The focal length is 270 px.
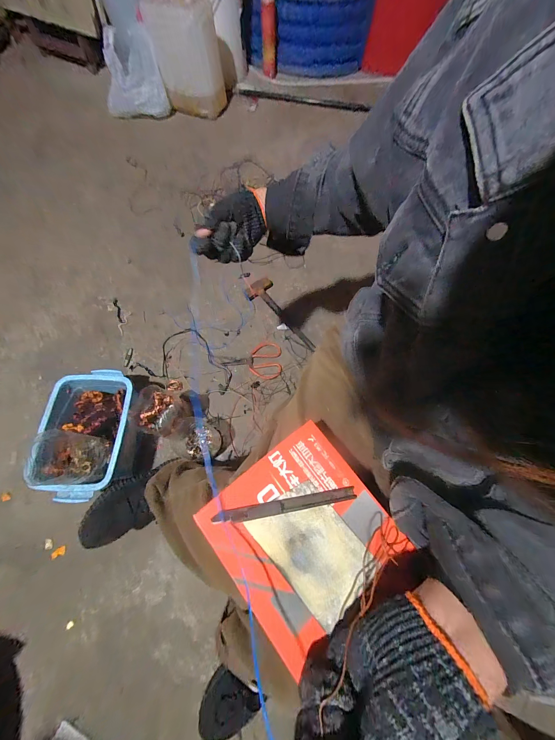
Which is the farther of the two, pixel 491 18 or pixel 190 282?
pixel 190 282

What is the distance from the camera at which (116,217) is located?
1.03 metres

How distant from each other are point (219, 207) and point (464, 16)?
0.28 metres

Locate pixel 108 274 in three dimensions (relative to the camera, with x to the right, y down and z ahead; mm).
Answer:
(-588, -332, 923)

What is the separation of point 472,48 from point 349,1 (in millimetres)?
1699

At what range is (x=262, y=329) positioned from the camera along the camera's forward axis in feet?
2.90

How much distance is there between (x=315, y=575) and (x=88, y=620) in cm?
72.5

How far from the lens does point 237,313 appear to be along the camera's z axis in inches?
35.20

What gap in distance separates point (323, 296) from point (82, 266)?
0.83 metres

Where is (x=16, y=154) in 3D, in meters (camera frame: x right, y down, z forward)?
(-1.364, -1.126, 1.384)

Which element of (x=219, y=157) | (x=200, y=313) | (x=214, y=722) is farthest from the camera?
(x=219, y=157)

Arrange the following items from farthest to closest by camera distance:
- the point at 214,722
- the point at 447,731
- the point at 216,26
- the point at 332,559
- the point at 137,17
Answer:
the point at 216,26 > the point at 137,17 > the point at 214,722 > the point at 332,559 > the point at 447,731

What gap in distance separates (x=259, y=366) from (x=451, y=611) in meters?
0.71

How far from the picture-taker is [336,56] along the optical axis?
1.29m

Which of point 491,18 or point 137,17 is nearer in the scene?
point 491,18

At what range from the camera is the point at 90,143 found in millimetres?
1422

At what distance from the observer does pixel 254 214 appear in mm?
395

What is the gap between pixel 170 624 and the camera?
624 millimetres

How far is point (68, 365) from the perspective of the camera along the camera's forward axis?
0.82 meters

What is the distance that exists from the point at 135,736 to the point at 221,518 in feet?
2.45

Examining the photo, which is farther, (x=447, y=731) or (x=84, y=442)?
(x=84, y=442)

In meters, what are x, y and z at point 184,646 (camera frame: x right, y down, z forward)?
(-0.213, 0.634, 0.609)

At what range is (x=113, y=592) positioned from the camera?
2.077ft
